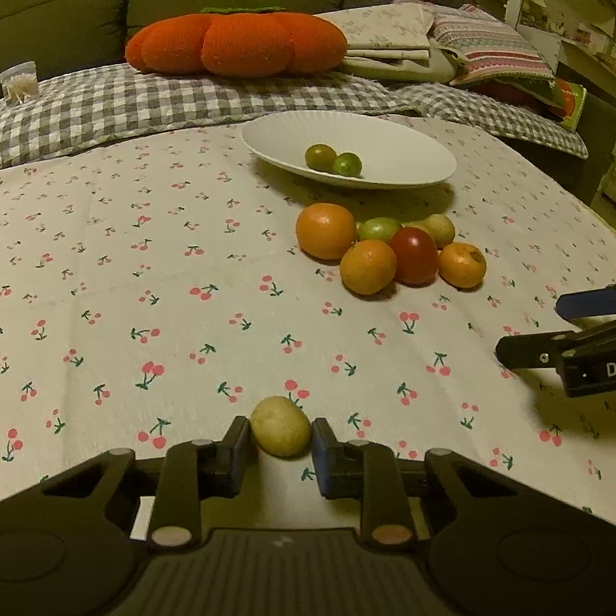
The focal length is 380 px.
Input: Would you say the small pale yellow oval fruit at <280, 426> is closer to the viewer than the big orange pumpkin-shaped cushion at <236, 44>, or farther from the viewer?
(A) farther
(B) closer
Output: (B) closer
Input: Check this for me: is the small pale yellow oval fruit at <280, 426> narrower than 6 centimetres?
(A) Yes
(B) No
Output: (A) Yes
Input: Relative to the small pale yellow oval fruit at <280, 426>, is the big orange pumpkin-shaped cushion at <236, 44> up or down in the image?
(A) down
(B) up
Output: (B) up
